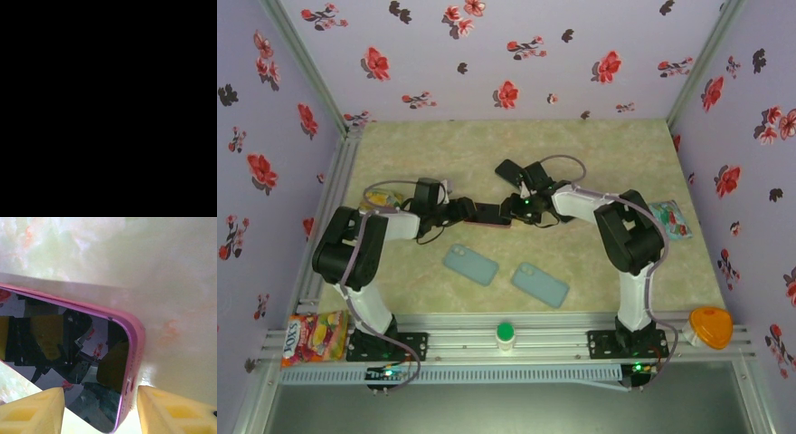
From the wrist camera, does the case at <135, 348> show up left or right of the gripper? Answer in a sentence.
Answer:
The lateral correction needed for the case at <135, 348> is to the right.
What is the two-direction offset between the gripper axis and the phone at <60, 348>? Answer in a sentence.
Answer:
Aligning the claw with the phone at <60, 348> in the gripper's own frame takes 2.4 cm left and 1.4 cm up.
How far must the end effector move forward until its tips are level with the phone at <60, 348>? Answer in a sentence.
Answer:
Depth-wise, along the approach, the phone at <60, 348> lies in front of the fingers by 2.4 cm.
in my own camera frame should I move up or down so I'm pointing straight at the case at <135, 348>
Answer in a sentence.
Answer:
Seen from the hand camera, aiming at the case at <135, 348> calls for a shift up.
